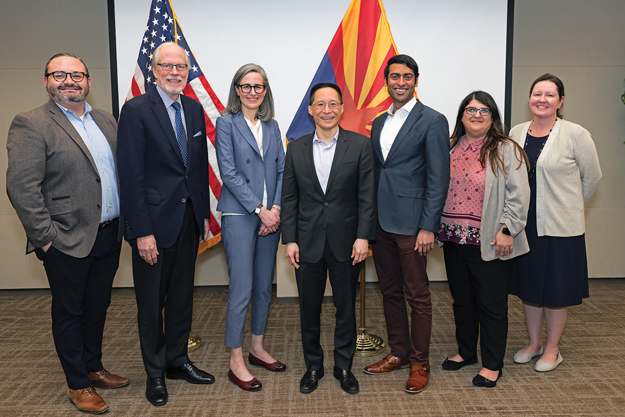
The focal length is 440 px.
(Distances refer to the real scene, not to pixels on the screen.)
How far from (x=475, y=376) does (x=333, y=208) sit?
135cm

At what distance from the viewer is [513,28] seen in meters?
4.23

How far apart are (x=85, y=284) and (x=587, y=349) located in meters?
3.24

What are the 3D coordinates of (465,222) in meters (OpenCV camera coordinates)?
(0.86, 0.08, 2.46)

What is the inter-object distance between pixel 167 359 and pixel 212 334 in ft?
2.60

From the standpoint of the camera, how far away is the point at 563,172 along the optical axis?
2553 mm

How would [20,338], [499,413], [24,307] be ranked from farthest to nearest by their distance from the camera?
1. [24,307]
2. [20,338]
3. [499,413]

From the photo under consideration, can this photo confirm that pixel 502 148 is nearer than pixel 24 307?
Yes

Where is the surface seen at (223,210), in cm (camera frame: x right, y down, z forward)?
(-52, 1, 253)

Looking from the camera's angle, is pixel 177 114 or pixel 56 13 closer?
pixel 177 114

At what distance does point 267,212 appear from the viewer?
8.10 feet

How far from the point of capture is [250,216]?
8.29ft

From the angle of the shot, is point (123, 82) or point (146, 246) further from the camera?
point (123, 82)

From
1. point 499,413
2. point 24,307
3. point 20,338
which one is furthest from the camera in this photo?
point 24,307

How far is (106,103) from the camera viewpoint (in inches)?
167

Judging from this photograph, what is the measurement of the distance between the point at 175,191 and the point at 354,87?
1902 mm

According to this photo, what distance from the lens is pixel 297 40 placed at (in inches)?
162

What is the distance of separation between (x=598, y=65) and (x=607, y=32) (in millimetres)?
320

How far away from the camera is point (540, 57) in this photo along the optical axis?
4.29 m

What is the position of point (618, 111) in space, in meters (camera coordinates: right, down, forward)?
(3.06, -0.97, 4.36)

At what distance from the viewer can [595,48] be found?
4293 millimetres

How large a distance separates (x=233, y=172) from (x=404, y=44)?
2.51 metres

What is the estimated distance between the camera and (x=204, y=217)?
8.42 feet
